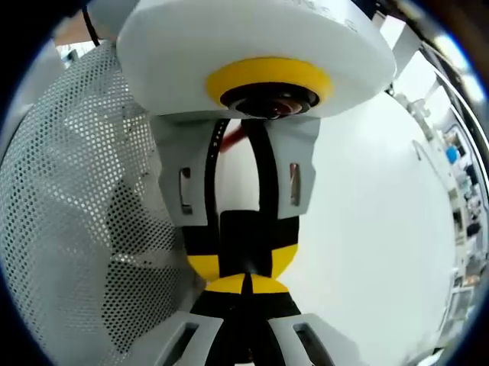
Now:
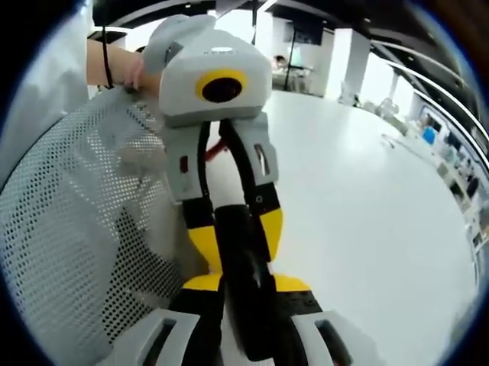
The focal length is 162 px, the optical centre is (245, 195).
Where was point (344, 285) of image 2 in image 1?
[329, 308]
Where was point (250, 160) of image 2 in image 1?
[279, 185]
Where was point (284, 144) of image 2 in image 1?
hidden
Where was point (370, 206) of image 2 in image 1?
[382, 229]
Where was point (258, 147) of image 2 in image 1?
[294, 166]
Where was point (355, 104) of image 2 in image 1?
[388, 91]
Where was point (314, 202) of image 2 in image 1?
[331, 214]
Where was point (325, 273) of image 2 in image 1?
[317, 295]
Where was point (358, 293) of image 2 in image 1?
[338, 317]
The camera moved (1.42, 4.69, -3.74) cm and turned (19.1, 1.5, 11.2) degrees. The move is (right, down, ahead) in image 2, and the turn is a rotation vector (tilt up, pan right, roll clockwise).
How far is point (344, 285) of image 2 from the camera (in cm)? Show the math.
Same point in image 1: (329, 308)
Lens distortion: too large to triangulate
Depth by eye ≈ 12.1 cm
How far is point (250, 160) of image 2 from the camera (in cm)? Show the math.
Same point in image 1: (279, 185)
Lens distortion: small
Corrected for the turn = (279, 185) rotated by (-19.1, -1.5, -11.2) degrees = (278, 233)
Disparity in y = 233 - 160 = 73 px
Pixels from centre = 233 - 195 = 38 px
Depth = (focal length * move down - pixels from centre * move ahead) / disparity = (162 * 4.69 - 38 * (-3.74)) / 73 = (759.78 - (-142.12)) / 73 = 901.9 / 73 = 12.4 cm
